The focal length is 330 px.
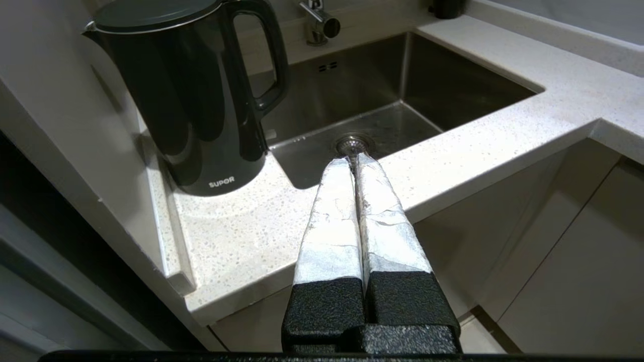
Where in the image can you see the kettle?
(196,100)

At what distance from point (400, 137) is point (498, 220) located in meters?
0.35

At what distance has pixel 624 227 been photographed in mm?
580

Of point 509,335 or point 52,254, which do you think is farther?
point 509,335

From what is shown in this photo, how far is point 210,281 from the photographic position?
0.34 m

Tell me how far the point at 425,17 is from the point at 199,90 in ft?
2.46

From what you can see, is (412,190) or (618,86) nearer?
(412,190)

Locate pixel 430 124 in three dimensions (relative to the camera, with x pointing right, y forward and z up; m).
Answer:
(0.298, 0.885, 0.161)

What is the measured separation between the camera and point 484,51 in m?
0.70

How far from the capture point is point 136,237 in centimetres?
24.5

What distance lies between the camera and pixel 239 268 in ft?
1.14

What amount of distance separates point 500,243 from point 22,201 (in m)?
0.78

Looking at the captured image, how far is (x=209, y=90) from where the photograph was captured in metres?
0.34

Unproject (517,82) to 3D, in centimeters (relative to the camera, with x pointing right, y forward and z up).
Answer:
(38.8, 63.3, 19.9)

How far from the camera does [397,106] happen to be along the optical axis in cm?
94.7

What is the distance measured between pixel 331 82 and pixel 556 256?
66.4 cm

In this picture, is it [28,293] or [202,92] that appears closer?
[28,293]

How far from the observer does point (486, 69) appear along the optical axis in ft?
2.22
